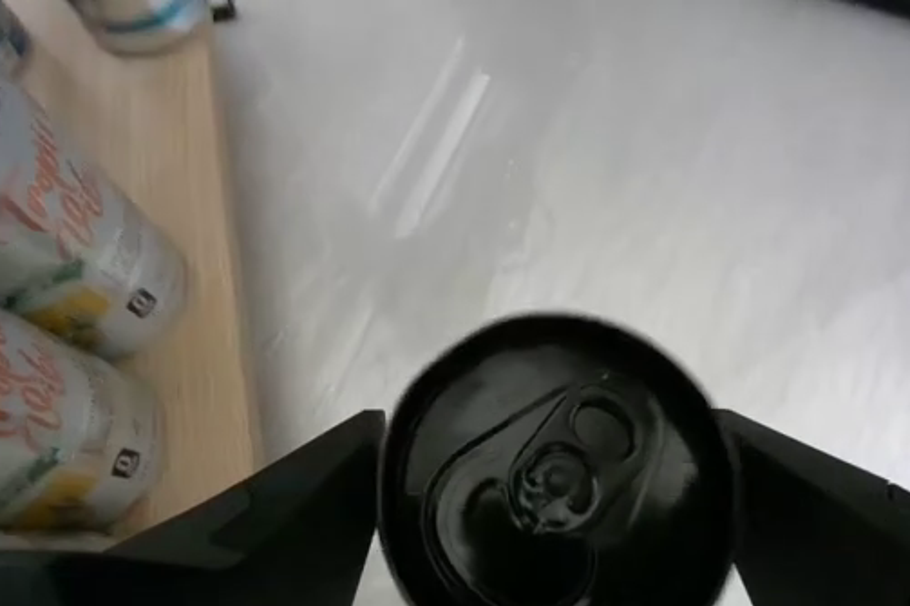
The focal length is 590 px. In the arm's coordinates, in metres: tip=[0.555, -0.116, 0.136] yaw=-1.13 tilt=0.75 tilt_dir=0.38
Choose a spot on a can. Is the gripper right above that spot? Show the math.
Can: at (22, 227)
Where the gripper would land: (538, 433)
Gap right in the picture ≈ -0.121 m
Gap up in the picture ≈ 0.054 m
Picture right, in the arm's axes = (cos(yaw), sin(yaw)) = (cos(-1.13), sin(-1.13)) = (0.427, -0.904)
Picture up, in the arm's axes = (-sin(yaw), cos(yaw)) = (0.904, 0.427)
Move = gap right × picture right + gap up × picture up = -0.121 × (0.427, -0.904) + 0.054 × (0.904, 0.427) = (-0.003, 0.132) m
Target = tip + move = (0.555, -0.116) + (-0.003, 0.132) = (0.552, 0.016) m
Distance to move = √((-0.003)² + 0.132²) = 0.132 m
Lined up (within 0.02 m)? 0.132 ≥ 0.02, so no
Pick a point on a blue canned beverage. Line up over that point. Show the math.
Blue canned beverage: at (136, 26)
Where the gripper would land: (538, 433)
Gap right in the picture ≈ -0.155 m
Gap up in the picture ≈ 0.192 m
Picture right, in the arm's axes = (cos(yaw), sin(yaw)) = (cos(-1.13), sin(-1.13)) = (0.427, -0.904)
Picture up, in the arm's axes = (-sin(yaw), cos(yaw)) = (0.904, 0.427)
Move = gap right × picture right + gap up × picture up = -0.155 × (0.427, -0.904) + 0.192 × (0.904, 0.427) = (0.107, 0.222) m
Target = tip + move = (0.555, -0.116) + (0.107, 0.222) = (0.662, 0.106) m
Distance to move = √(0.107² + 0.222²) = 0.246 m
Already lined up (within 0.02 m)? 0.246 ≥ 0.02, so no
